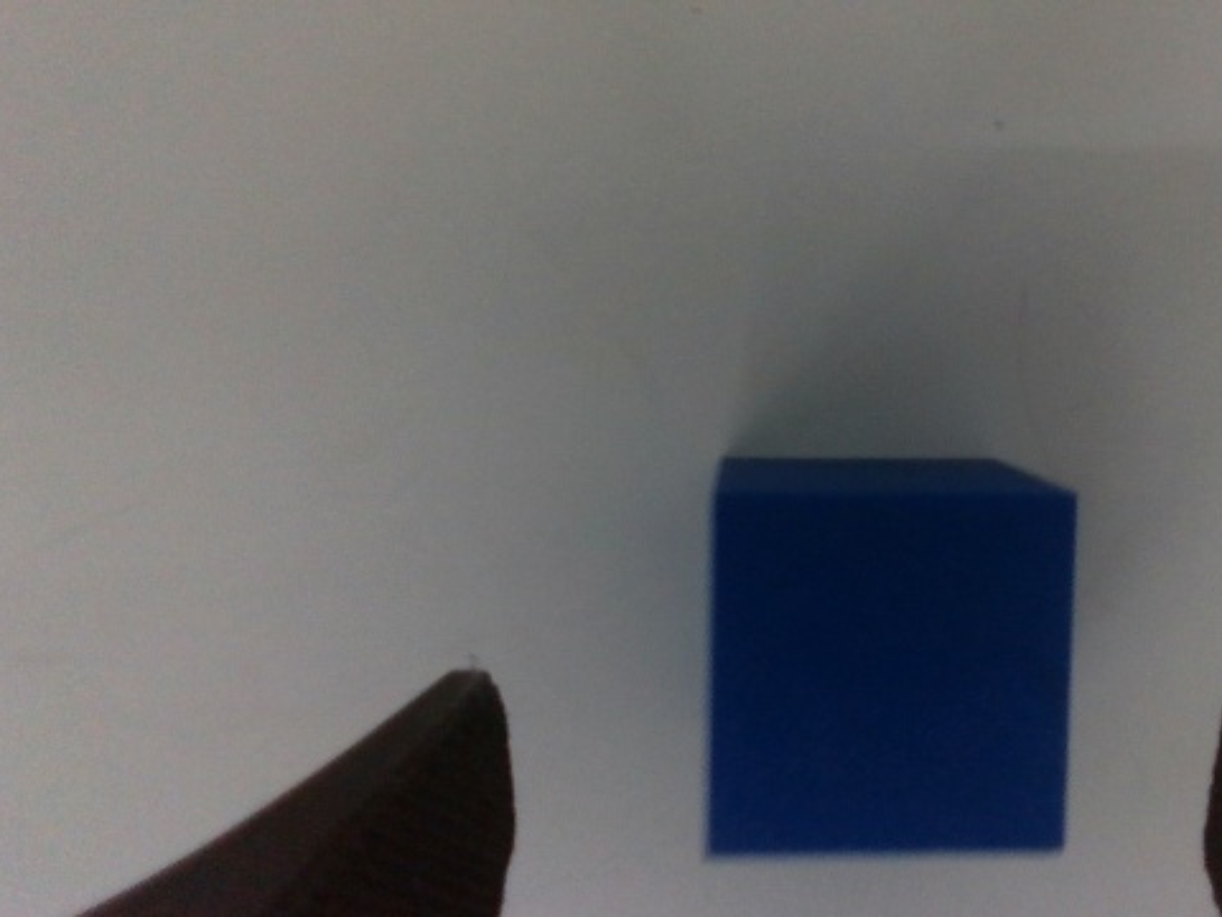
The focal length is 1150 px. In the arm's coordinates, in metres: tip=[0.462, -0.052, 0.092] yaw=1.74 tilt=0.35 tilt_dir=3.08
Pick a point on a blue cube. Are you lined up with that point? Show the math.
Blue cube: pixel (892, 653)
Spot straight below the gripper: (821, 707)
Gap right in the picture ≈ 0.009 m
Gap up in the picture ≈ 0.008 m
Picture right, in the arm's axes = (cos(yaw), sin(yaw)) = (cos(1.74), sin(1.74)) = (-0.168, 0.986)
Picture up, in the arm's axes = (-sin(yaw), cos(yaw)) = (-0.986, -0.168)
Move = gap right × picture right + gap up × picture up = 0.009 × (-0.168, 0.986) + 0.008 × (-0.986, -0.168) = (-0.009, 0.008) m
Goal = tip + move = (0.462, -0.052) + (-0.009, 0.008) = (0.453, -0.044) m
Length of the move = √((-0.009)² + 0.008²) = 0.012 m
Lined up (within 0.02 m)? 0.012 < 0.02, so yes
